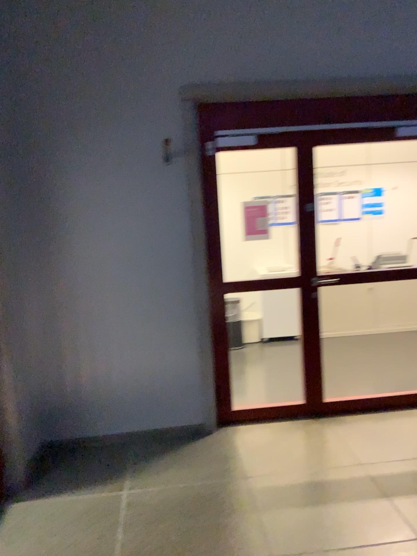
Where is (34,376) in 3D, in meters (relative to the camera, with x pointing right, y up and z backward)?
(-1.23, -0.74, -3.28)

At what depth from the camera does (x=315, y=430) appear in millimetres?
3354

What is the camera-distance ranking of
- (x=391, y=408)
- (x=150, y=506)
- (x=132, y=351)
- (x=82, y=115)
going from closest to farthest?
(x=150, y=506) < (x=82, y=115) < (x=132, y=351) < (x=391, y=408)

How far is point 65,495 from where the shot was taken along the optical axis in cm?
272

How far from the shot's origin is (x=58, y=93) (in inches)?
121

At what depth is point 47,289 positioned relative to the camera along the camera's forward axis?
127 inches

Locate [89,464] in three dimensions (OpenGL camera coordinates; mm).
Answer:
(-789, -1284, -3066)

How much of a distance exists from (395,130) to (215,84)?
4.50 feet

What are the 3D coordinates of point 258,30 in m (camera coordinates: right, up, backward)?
(0.35, 1.66, -3.17)

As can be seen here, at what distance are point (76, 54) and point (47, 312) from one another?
176 cm

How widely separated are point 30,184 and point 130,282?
0.95m

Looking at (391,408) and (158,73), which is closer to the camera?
(158,73)

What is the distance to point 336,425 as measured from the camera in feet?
11.2

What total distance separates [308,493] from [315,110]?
253cm

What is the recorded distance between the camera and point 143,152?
10.4ft

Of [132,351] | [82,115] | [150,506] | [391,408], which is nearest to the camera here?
[150,506]

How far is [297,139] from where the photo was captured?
3332 mm

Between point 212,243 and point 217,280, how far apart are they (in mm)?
276

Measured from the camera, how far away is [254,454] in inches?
121

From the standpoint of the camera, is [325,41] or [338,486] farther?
[325,41]

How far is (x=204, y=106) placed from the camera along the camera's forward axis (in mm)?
3271

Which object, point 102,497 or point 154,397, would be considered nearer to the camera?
point 102,497

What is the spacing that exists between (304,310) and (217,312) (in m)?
0.67
